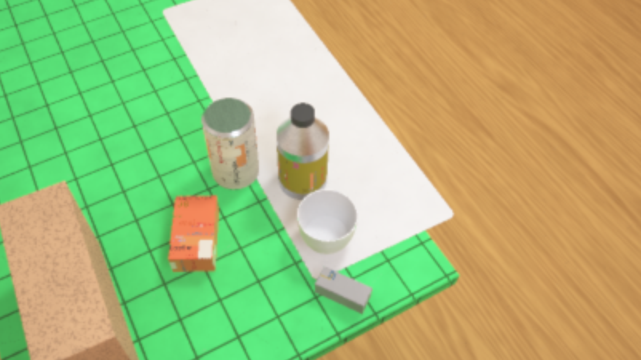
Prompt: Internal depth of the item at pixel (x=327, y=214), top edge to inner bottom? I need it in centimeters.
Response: Approximately 4.9 cm.

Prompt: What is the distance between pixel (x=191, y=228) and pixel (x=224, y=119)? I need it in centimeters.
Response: Approximately 14.3 cm.

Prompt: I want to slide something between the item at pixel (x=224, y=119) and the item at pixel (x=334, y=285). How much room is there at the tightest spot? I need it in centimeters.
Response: Approximately 16.6 cm.

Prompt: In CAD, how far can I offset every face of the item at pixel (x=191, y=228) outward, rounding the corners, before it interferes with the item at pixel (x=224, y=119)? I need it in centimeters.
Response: Approximately 3.2 cm.

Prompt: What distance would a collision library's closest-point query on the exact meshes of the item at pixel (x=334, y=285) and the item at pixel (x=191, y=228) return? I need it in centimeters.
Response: Approximately 12.8 cm.

